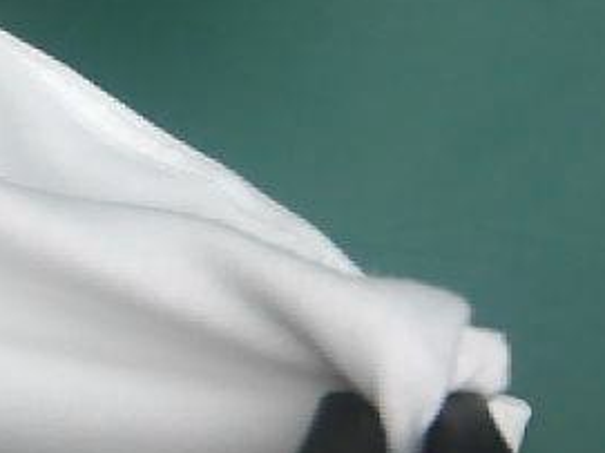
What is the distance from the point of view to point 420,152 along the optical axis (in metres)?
0.253

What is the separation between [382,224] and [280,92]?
4.0 centimetres

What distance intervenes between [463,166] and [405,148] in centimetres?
1.4

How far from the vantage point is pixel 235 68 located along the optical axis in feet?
0.857

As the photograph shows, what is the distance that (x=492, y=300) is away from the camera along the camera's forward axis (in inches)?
9.62

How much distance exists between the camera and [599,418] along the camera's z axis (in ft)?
0.777

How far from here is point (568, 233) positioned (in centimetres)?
24.7

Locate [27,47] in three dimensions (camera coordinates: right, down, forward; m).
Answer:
(-0.061, -0.040, 0.251)

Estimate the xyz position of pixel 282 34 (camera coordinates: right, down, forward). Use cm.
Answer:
(-0.5, -4.6, 26.3)

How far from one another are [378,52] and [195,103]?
0.045 m

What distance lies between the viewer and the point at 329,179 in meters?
0.253

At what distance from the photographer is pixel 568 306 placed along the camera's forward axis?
0.243 metres

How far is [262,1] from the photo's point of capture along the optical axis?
0.265m

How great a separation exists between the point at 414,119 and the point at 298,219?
0.036m

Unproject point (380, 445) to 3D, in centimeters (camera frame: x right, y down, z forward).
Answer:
(0.7, 2.1, 10.6)

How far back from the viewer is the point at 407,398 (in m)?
0.117

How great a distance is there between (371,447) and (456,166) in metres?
0.155
